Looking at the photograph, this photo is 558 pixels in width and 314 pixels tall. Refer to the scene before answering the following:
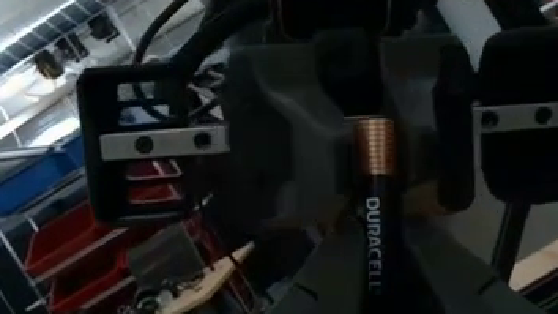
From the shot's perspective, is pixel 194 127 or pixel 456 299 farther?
pixel 194 127

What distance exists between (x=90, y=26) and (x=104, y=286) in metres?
2.323

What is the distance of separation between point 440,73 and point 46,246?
388.9 centimetres

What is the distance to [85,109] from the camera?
0.185 meters

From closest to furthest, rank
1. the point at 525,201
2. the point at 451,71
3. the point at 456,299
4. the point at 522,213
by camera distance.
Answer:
the point at 456,299
the point at 451,71
the point at 525,201
the point at 522,213

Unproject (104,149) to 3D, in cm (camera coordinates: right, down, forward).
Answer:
(-6.0, -0.3, 18.3)

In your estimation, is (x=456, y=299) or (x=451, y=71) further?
(x=451, y=71)

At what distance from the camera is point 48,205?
372.7 cm

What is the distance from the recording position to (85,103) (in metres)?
0.186

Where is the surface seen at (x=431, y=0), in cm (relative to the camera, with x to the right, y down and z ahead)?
(6.1, -6.3, 20.0)

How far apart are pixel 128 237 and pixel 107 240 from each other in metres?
0.132

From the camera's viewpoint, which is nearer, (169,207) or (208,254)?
(169,207)

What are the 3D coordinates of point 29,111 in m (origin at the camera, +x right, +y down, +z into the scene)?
(-2.163, -0.398, 4.612)

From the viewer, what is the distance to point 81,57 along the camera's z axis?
4.532 metres

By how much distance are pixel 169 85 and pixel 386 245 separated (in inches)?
4.80

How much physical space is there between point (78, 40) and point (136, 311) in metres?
2.775

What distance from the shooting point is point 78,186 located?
146.84 inches

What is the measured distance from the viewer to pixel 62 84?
15.188ft

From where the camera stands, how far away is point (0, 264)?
399.1cm

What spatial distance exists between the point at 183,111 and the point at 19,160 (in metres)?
4.555

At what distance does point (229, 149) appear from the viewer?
16.9cm

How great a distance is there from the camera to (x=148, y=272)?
322.2 centimetres

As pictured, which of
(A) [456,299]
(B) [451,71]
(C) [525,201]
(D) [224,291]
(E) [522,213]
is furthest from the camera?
(D) [224,291]
